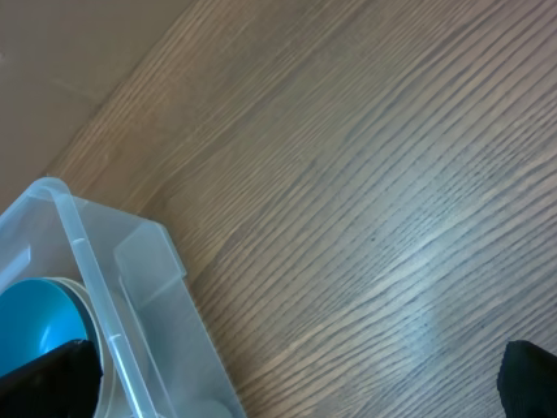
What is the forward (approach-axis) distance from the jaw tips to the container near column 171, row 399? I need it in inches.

about 6.1 inches

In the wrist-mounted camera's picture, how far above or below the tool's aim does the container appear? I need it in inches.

7.3 inches down

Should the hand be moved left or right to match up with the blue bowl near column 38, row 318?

left

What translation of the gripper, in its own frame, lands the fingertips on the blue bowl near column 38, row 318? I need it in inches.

10.4 inches to the left, 8.3 inches down, 10.8 inches forward

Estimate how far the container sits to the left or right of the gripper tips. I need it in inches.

3.6 inches to the left

